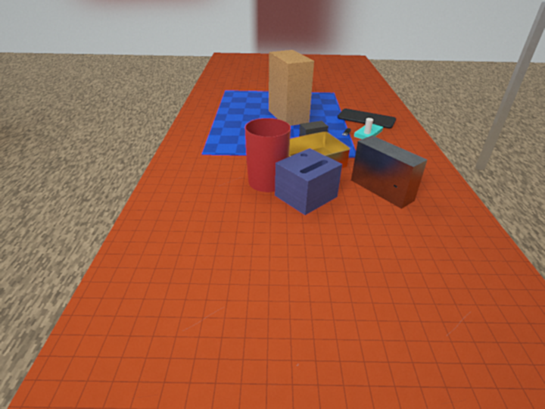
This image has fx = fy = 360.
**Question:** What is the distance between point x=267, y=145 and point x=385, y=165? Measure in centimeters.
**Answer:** 22.8

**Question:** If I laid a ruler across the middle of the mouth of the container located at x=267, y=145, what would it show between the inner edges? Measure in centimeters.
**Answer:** 8.6

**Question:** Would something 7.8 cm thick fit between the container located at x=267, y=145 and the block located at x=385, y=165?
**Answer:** yes

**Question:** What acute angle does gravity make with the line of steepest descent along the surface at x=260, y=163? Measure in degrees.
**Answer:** 2

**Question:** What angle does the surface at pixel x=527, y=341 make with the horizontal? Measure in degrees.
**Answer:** 0

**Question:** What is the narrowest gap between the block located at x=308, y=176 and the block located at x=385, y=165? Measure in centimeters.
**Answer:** 6.9

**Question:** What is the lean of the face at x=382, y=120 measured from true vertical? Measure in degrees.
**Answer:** 89

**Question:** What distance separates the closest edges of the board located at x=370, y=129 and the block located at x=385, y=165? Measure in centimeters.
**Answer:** 17.1

